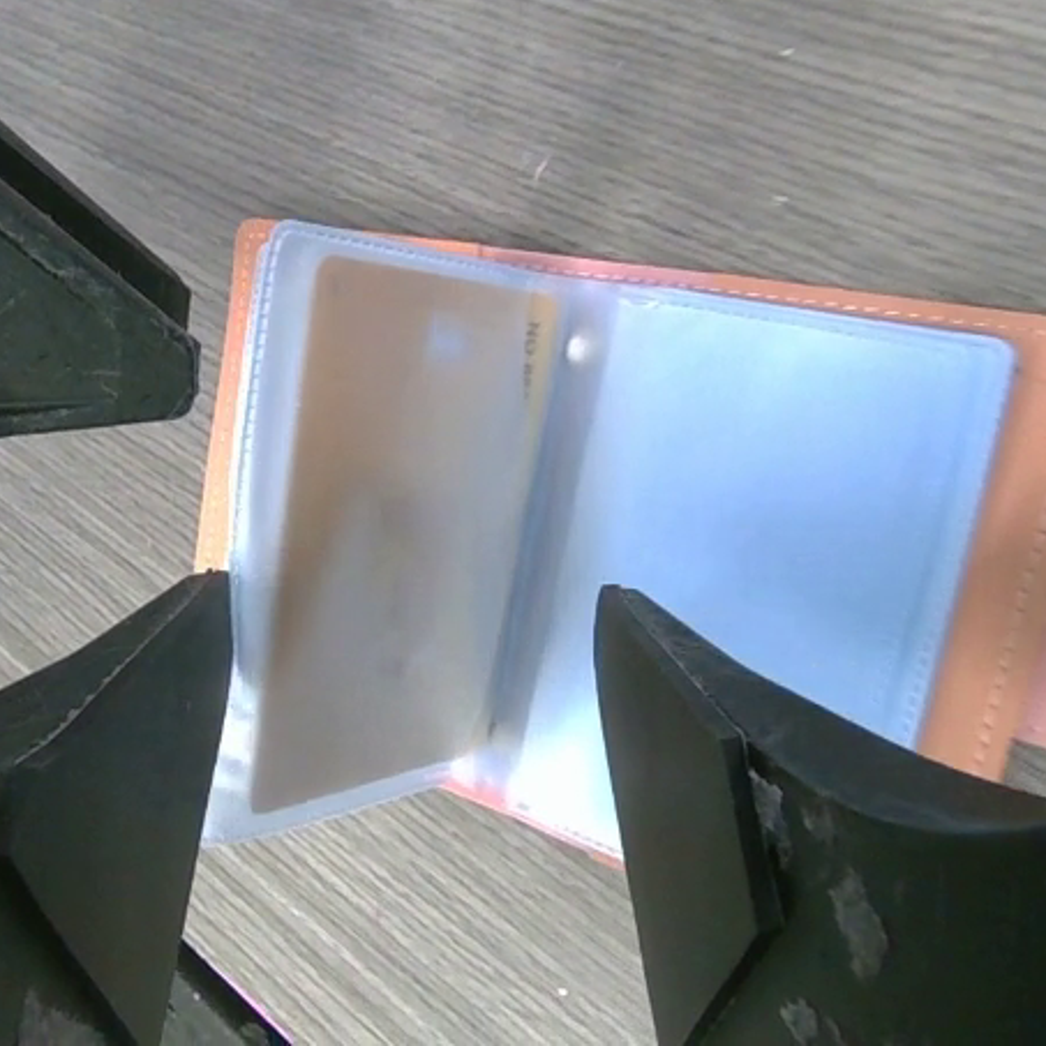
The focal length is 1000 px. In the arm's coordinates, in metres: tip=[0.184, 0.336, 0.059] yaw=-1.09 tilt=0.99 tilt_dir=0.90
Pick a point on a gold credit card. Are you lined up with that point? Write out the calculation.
Gold credit card: at (421, 409)
Going straight down, the gripper lands at: (501, 588)
Offset right in the picture ≈ -0.001 m
Offset up in the picture ≈ 0.030 m
Picture right, in the arm's axes = (cos(yaw), sin(yaw)) = (cos(-1.09), sin(-1.09)) = (0.462, -0.887)
Picture up, in the arm's axes = (-sin(yaw), cos(yaw)) = (0.887, 0.462)
Move = offset right × picture right + offset up × picture up = -0.001 × (0.462, -0.887) + 0.030 × (0.887, 0.462) = (0.026, 0.015) m
New position = tip + move = (0.184, 0.336) + (0.026, 0.015) = (0.210, 0.351) m
Distance to move = √(0.026² + 0.015²) = 0.030 m
Lined up (within 0.02 m)? 0.030 ≥ 0.02, so no
